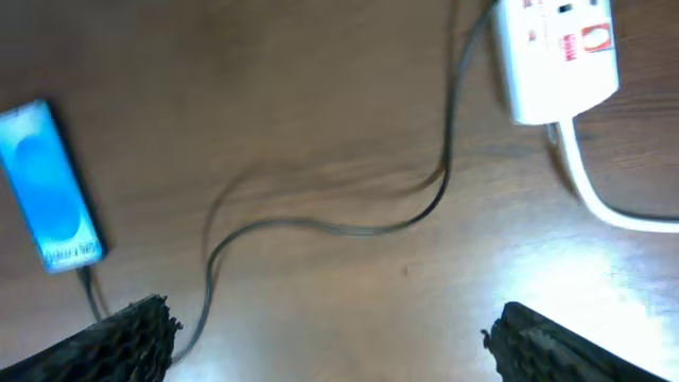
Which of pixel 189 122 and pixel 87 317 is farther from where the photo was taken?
pixel 87 317

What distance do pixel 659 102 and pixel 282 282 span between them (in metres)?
0.334

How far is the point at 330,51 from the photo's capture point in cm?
28.2

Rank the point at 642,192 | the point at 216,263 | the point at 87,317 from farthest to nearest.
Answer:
the point at 87,317 > the point at 216,263 > the point at 642,192

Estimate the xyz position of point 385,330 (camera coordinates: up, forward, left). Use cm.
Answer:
(-12.9, 31.4, -4.5)

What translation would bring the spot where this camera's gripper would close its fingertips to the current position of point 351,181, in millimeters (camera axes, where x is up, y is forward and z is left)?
(42, 202, -13)

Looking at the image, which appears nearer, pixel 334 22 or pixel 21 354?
pixel 334 22

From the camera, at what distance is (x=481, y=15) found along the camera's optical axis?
26.1cm

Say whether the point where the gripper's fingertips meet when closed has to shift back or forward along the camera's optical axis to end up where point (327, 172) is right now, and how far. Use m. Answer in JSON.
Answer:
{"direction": "forward", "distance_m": 0.204}

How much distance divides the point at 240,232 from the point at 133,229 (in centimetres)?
11.2

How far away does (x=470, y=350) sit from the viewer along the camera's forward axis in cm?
30.6

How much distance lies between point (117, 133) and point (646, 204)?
18.00 inches

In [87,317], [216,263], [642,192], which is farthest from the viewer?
[87,317]

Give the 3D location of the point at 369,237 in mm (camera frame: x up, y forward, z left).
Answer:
(-41, 302, -29)

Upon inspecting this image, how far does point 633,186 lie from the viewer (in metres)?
0.264

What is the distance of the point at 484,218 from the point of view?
0.936 ft

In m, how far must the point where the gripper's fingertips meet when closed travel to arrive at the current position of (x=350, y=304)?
0.232

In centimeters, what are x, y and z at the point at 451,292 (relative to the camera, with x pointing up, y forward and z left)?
(-8.9, 29.9, -10.0)

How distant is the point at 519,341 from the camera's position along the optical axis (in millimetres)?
84

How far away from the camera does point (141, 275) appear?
1.129ft

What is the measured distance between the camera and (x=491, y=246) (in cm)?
28.8

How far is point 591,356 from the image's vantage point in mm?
63

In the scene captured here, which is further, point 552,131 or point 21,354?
point 21,354

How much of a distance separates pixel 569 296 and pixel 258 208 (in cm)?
27.7

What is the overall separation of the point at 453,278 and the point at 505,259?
0.150ft

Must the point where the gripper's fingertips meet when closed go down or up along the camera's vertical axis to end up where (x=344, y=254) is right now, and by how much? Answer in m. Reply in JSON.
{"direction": "down", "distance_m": 0.023}

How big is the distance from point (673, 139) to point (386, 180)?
0.215 metres
